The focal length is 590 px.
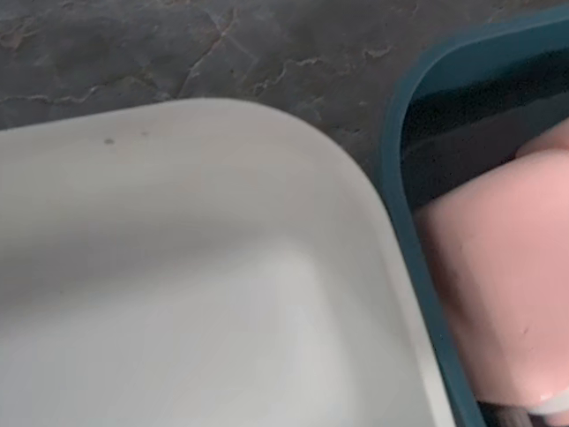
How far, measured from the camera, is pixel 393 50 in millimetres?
260

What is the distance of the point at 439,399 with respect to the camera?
0.547 ft

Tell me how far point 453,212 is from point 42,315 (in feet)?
0.434

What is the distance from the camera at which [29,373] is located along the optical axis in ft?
0.705

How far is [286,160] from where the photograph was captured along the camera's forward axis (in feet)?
0.573

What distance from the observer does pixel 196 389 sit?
0.220 meters

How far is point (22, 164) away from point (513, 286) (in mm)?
128

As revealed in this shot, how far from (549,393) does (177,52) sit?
0.177 meters

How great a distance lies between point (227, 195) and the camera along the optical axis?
0.201 metres

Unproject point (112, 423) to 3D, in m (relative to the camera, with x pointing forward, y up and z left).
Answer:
(0.215, -0.061, 0.049)

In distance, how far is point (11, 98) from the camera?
0.233 m

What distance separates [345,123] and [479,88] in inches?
2.31

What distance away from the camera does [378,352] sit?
183 mm

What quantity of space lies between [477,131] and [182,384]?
14.9cm

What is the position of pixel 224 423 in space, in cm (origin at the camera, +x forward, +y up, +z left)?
(21.9, -6.6, 1.7)

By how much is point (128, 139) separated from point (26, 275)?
7.1cm

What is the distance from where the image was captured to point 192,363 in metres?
0.221

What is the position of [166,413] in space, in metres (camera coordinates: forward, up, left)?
(0.218, -0.060, 0.034)
